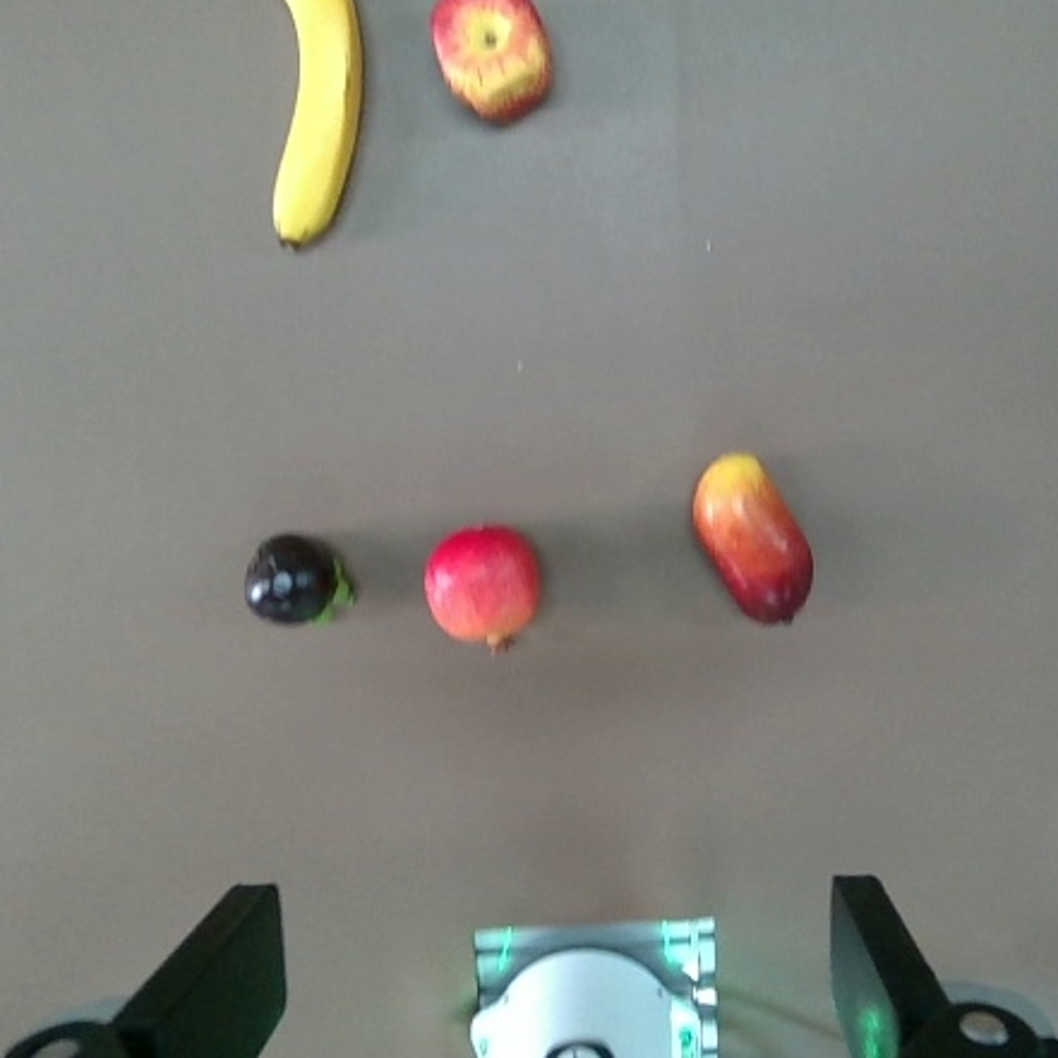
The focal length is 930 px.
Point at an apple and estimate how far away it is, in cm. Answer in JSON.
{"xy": [490, 44], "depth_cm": 54.1}
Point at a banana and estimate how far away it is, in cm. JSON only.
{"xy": [320, 97], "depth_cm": 54.5}
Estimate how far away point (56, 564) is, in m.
0.667
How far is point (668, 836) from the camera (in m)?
0.744
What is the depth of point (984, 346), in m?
0.632
